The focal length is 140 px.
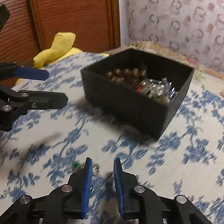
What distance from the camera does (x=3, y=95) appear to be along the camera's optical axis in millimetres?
94

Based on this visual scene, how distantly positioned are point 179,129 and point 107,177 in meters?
0.115

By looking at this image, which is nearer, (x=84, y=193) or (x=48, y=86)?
(x=84, y=193)

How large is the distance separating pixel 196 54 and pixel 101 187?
2089 millimetres

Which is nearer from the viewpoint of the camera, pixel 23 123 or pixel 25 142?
pixel 25 142

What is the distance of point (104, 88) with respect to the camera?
0.556 ft

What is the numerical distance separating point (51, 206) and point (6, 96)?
97 mm

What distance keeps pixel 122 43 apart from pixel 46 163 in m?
2.347

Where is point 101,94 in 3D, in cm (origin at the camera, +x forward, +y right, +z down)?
(18.0, -1.3, -2.3)

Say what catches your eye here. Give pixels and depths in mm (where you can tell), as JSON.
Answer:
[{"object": "beads", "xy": [126, 74], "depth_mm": 208}, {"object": "brown slatted door", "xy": [70, 11]}]

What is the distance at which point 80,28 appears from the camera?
89.7 centimetres

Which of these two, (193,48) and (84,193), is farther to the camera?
(193,48)

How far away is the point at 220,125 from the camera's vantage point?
0.172 m

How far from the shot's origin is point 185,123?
0.178m

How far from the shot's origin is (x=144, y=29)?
183.2 cm

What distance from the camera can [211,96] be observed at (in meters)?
0.227

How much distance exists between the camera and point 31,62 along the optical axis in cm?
50.0

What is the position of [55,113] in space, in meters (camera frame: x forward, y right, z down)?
(0.206, -0.090, 0.000)
